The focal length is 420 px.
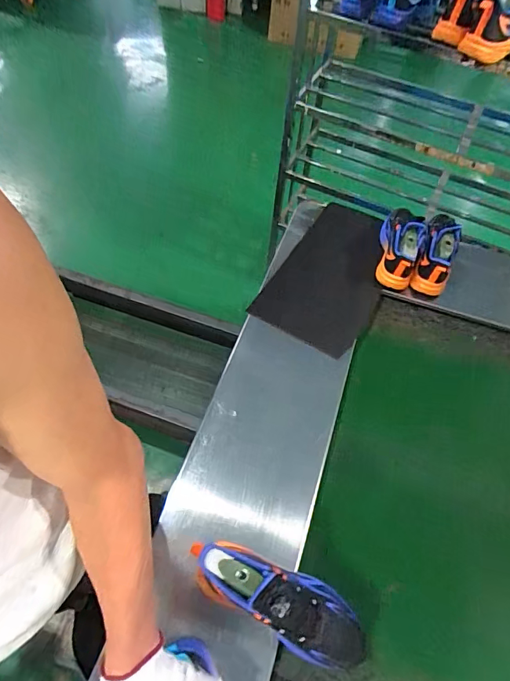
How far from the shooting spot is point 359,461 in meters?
0.845

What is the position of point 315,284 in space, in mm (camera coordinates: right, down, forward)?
(146, -135, 1017)

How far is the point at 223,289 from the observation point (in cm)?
202.9

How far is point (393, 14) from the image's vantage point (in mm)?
948

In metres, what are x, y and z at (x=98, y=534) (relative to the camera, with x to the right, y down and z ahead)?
(-0.150, 0.186, 0.405)

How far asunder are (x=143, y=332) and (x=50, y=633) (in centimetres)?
90.3

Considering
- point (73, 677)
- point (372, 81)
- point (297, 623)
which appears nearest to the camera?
point (297, 623)

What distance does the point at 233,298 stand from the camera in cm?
201.1

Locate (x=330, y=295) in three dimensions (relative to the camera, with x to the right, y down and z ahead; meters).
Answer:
(0.181, -0.107, 1.005)

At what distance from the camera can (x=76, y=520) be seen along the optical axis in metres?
0.401

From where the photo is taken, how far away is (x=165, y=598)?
660 millimetres

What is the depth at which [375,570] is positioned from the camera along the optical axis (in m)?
0.708

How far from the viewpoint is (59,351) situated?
23.6 cm

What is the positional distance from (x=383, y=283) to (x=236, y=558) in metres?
0.683

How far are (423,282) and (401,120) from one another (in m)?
0.607

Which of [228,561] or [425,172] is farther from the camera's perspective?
[425,172]

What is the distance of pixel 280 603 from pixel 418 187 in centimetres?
135.6

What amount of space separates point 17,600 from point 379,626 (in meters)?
0.532

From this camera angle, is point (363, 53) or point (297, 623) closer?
point (297, 623)

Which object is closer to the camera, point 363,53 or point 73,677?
point 73,677

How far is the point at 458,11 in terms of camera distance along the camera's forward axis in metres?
0.889

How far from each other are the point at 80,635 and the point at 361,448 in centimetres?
88.6

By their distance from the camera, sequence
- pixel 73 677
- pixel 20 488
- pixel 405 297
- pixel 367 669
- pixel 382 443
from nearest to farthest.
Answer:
pixel 20 488 → pixel 367 669 → pixel 382 443 → pixel 405 297 → pixel 73 677
